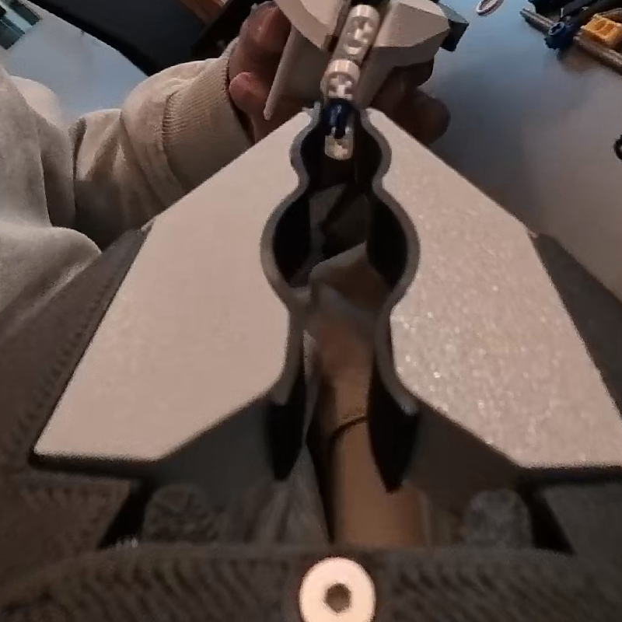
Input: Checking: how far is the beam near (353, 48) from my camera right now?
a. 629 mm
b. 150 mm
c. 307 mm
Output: b
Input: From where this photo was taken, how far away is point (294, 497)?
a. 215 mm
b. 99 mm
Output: a
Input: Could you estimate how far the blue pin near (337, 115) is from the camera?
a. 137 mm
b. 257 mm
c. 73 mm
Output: a
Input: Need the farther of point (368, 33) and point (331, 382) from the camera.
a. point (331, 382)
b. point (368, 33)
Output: a
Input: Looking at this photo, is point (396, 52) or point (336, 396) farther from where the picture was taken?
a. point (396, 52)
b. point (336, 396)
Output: b
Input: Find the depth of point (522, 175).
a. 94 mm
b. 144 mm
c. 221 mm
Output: c
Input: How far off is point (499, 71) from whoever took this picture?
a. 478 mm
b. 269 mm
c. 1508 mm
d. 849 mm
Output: b
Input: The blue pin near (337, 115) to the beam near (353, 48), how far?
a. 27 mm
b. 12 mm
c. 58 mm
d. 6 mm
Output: a
